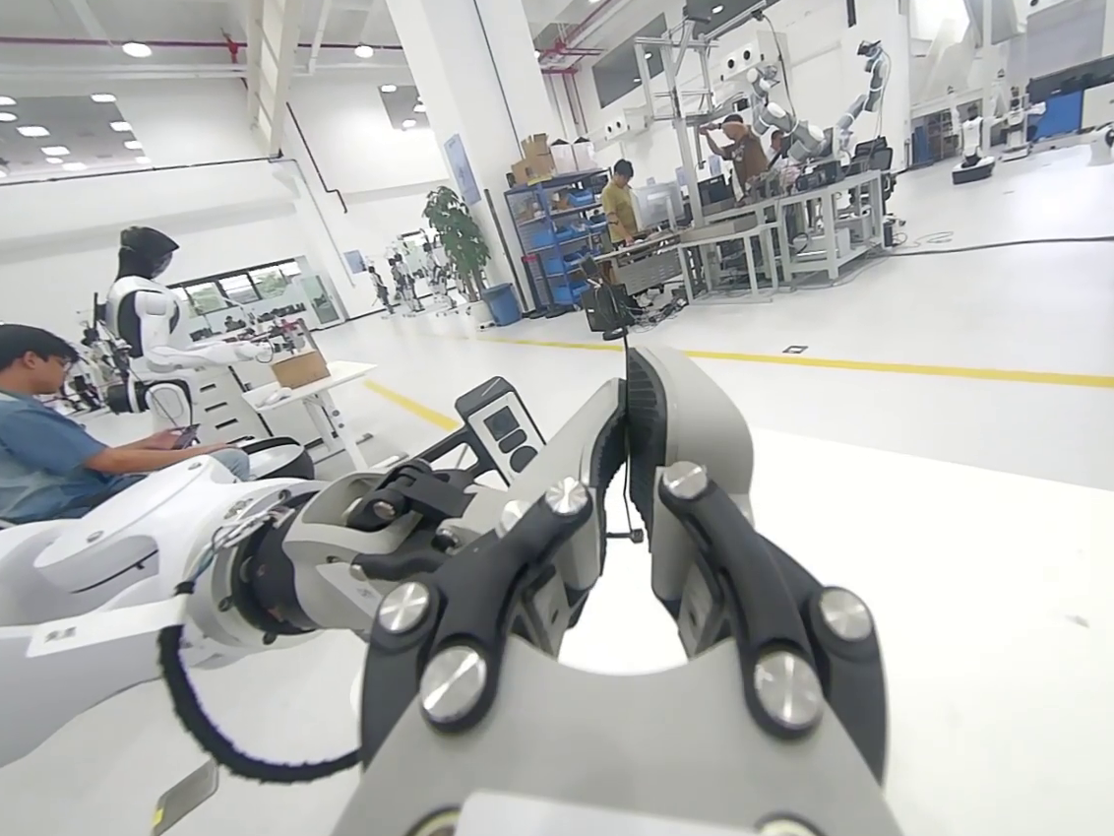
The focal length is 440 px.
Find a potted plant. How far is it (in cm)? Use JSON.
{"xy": [449, 215], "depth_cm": 544.2}
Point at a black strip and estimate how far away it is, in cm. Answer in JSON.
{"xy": [850, 20], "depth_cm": 532.7}
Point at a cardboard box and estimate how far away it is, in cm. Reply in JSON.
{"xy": [308, 366], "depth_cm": 256.8}
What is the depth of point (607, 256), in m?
4.088
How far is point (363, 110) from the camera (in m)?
6.427
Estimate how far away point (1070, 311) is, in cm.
225.9
